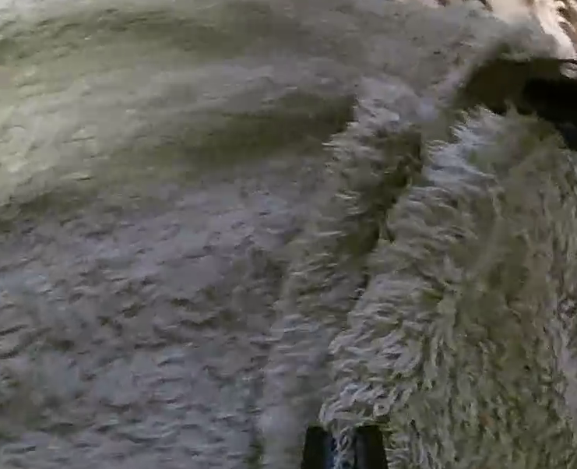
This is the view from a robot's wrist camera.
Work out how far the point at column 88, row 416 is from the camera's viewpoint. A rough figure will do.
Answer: 0.13 m
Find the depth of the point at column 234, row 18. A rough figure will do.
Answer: 0.19 m
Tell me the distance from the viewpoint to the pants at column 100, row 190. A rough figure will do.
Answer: 0.15 m
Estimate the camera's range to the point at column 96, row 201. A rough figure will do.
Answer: 0.15 m
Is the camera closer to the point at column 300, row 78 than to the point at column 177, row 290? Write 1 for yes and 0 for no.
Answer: 0
